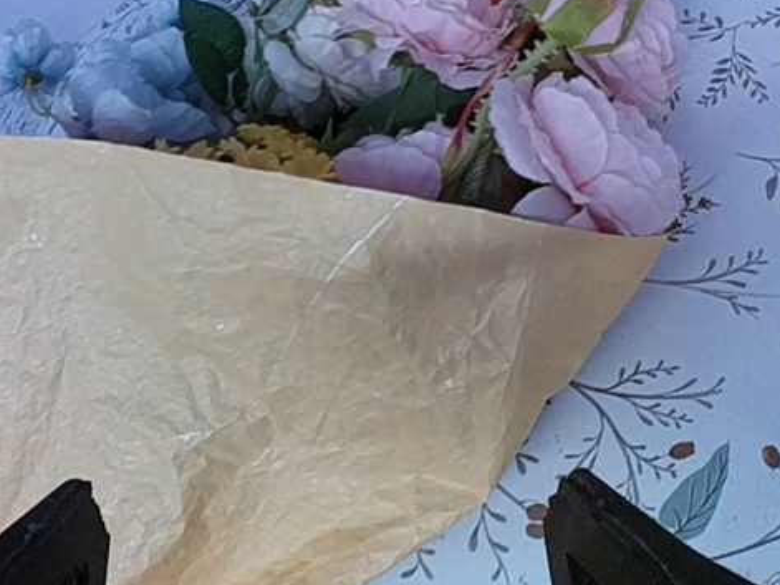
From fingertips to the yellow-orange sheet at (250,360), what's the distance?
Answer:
9.3cm
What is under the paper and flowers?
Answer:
A pale surface with a leafy print
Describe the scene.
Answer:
A crinkled tan sheet of paper covers much of the view, with pink, blue, white and yellow flowers showing above its edge. They lie on a pale surface printed with leafy sprigs and small brown shapes. Two dark gripper fingers show at the bottom corners.
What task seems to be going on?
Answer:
The gripper seems to be handling or wrapping flowers with a sheet of paper.
